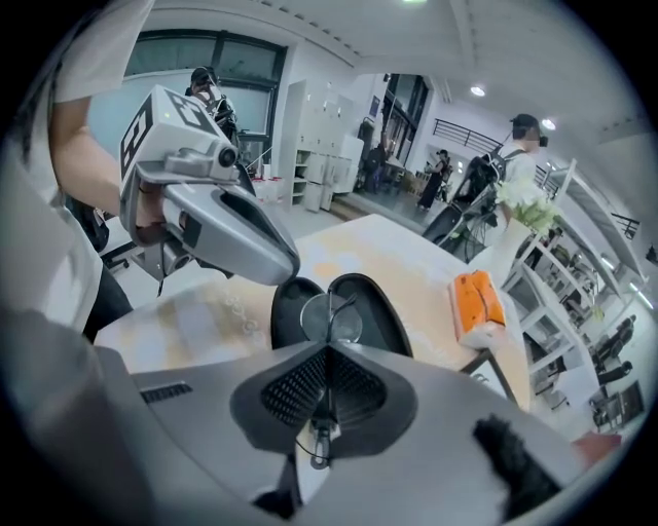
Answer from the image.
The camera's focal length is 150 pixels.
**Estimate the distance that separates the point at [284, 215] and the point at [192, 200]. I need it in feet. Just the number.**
7.6

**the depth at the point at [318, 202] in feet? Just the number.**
7.7

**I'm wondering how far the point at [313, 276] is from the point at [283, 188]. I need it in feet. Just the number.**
7.7

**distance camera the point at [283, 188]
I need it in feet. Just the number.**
7.1

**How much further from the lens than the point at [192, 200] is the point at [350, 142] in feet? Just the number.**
6.9

